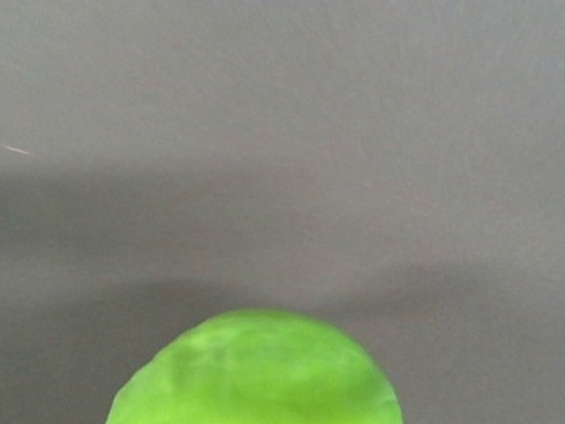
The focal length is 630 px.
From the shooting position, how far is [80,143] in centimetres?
23.2

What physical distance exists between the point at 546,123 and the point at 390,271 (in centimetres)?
7.9

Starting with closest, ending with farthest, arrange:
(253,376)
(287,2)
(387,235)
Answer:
(253,376) → (287,2) → (387,235)

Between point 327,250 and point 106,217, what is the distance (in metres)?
0.086

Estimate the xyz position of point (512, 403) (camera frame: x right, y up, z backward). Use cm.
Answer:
(10.1, -8.4, -26.7)

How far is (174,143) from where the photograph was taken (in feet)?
0.763

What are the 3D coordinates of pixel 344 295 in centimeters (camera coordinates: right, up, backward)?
(2.5, -3.4, -25.0)

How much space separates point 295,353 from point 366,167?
0.109 meters

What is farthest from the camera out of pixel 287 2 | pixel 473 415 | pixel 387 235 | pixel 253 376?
pixel 473 415

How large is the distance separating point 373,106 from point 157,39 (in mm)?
79

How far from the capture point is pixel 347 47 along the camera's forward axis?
0.739 feet

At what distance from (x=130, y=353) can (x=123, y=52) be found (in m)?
0.119

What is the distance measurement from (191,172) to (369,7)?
0.085 m

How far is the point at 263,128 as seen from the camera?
232 mm

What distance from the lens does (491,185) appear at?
0.785ft

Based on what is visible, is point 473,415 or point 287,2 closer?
point 287,2

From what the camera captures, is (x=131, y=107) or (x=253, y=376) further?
(x=131, y=107)

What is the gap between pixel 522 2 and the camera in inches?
8.76

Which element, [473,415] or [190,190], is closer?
[190,190]

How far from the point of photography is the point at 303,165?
0.236 meters

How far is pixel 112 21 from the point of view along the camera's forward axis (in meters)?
0.221

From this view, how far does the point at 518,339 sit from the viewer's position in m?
0.258

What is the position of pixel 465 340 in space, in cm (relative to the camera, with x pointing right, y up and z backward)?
(7.6, -5.4, -25.7)
